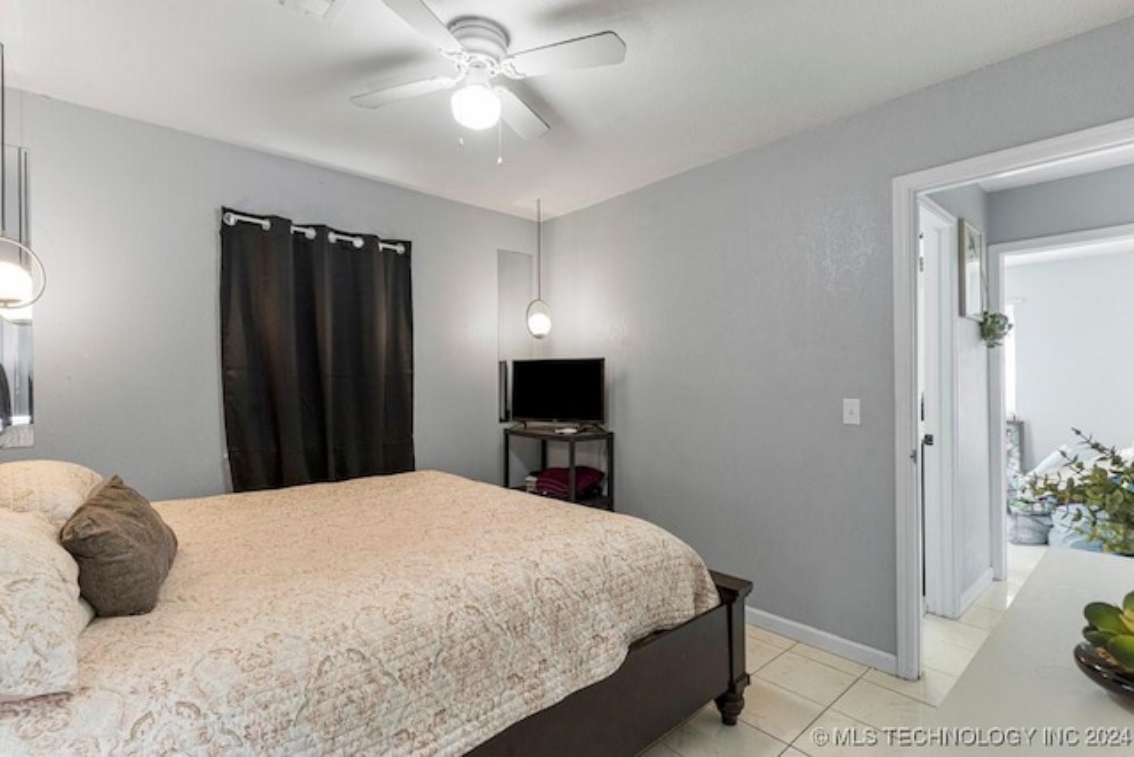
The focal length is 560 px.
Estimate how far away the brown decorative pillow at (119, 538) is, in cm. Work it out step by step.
Edges: (76, 509), (156, 605)
Physical size ≈ 28.8 cm
Size in pixels = √((156 − 76)² + (605 − 509)²) = 125 px
Distance from the camera = focal length × physical size ÷ size in pixels = 560 × 28.8 ÷ 125 = 129.0 cm
